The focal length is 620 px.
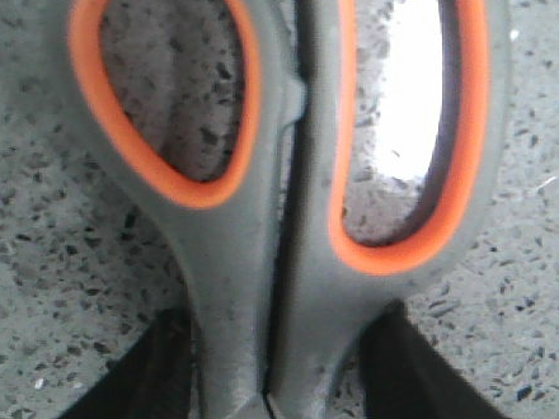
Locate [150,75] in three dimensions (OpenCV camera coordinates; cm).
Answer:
(-2.4, -2.5, 11.4)

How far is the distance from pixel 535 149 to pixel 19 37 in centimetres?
9.7

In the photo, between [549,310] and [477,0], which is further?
[549,310]

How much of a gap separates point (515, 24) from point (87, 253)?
9.0cm

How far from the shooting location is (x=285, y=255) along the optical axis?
114 mm

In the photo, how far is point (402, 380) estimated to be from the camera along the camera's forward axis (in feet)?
0.310

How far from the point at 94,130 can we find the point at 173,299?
0.038 meters

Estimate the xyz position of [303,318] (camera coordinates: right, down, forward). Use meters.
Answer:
(0.004, 0.020, 0.115)

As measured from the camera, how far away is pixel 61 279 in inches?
4.84

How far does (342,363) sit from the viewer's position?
0.392ft

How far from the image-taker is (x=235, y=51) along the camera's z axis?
11.4 cm

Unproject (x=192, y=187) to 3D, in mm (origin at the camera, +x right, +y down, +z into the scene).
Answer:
(-15, -4, 111)

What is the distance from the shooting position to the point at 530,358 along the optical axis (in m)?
0.128

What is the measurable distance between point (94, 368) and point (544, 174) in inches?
3.76

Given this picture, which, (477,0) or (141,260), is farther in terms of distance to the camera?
(141,260)

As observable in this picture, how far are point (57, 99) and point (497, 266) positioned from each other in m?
0.089

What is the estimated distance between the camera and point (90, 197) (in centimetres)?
11.9

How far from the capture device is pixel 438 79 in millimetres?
113

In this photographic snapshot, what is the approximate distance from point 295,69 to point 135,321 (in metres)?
0.059

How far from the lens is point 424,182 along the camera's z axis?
4.68 inches
